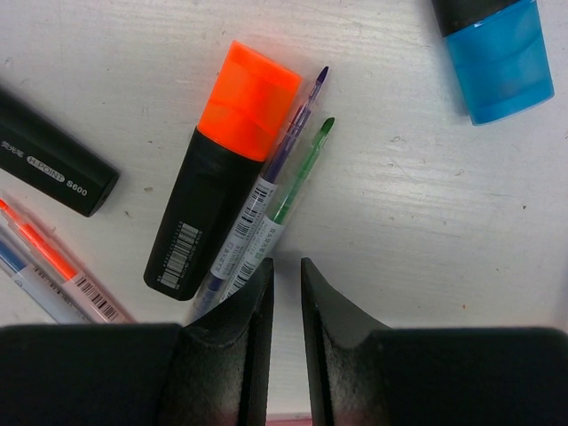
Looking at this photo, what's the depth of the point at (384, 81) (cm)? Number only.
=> 12.5
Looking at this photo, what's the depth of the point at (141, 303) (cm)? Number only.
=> 16.5
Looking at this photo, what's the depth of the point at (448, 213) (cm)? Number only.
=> 14.4
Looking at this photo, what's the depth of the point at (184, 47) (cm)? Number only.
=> 12.3
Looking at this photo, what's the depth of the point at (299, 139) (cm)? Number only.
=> 13.3
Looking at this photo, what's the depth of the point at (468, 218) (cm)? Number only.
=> 14.4
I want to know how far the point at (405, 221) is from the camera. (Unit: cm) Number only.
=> 14.5
